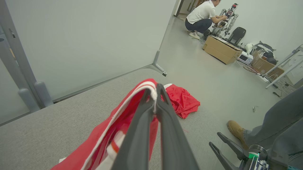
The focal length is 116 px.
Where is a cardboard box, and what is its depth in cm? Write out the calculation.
Location: (221, 49)
Endpoints: (205, 42), (236, 59)
Size in the image = √((236 − 205)² + (59 − 42)²) = 35 px
Actual size ≈ 69.3 cm
Distance = focal length × actual size ÷ size in the image = 116 × 69.3 ÷ 35 = 229.7 cm
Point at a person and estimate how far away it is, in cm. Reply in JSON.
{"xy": [201, 16], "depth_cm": 283.4}
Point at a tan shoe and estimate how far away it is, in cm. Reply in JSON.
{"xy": [235, 128], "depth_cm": 88.3}
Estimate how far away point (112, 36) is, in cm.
69.8
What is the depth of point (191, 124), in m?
0.45
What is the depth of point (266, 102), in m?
1.50
